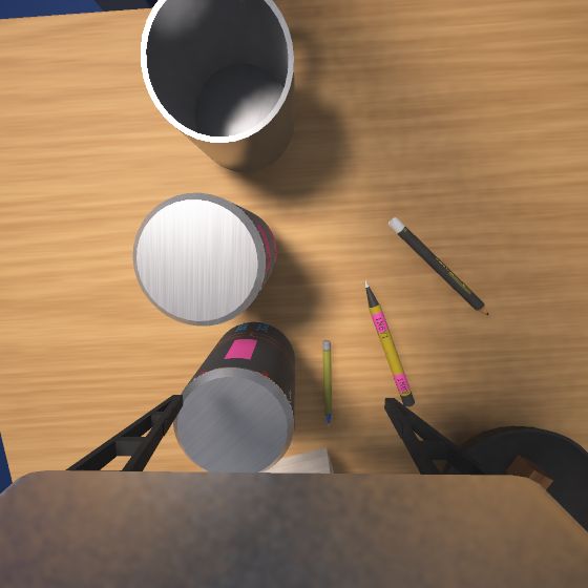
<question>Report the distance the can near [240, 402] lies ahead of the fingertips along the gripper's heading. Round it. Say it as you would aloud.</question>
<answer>Three centimetres</answer>
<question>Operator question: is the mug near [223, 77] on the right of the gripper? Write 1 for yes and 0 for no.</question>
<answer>0</answer>
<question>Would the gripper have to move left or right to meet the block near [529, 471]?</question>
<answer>Right</answer>
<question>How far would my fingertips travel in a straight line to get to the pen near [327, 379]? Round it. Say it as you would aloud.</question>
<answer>Fourteen centimetres</answer>
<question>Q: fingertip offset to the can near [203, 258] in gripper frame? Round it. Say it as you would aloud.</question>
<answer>Four centimetres left, then seven centimetres up, then three centimetres forward</answer>
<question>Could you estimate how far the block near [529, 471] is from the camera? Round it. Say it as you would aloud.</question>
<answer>Twenty-nine centimetres</answer>
